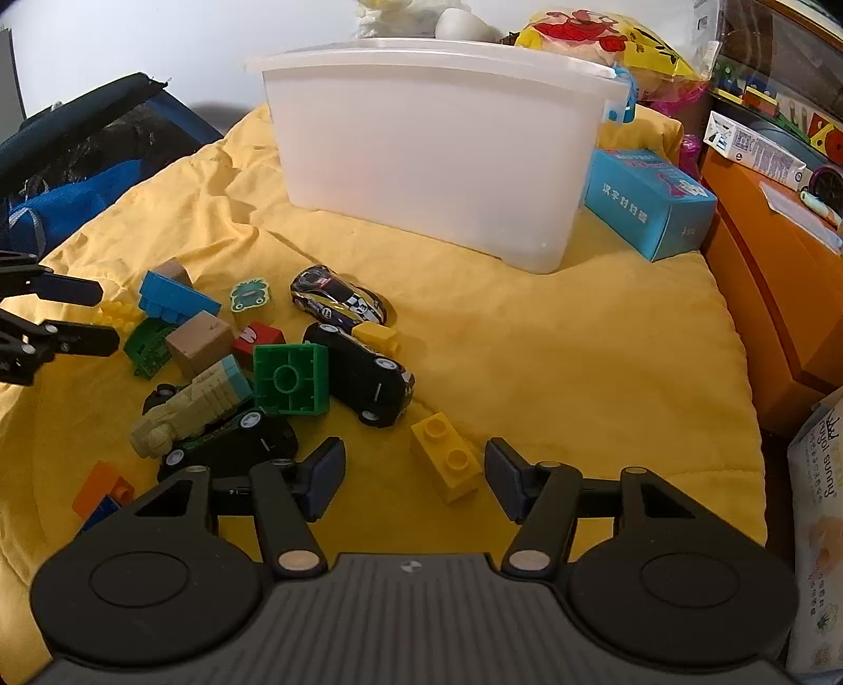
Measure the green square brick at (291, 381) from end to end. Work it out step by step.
True span ~ 3.1 cm
Edges: (291, 344), (291, 415)
Span in pixels = 415 - 344 = 71 px
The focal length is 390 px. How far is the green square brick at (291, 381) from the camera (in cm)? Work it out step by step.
Distance from the camera = focal length * true span / span in pixels = 390 * 3.1 / 71 = 17.0 cm
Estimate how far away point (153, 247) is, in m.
0.275
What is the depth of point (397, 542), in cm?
14.2
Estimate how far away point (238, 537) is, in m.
0.138
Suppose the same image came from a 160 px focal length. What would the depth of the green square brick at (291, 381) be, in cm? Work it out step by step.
Distance from the camera = focal length * true span / span in pixels = 160 * 3.1 / 71 = 7.0 cm
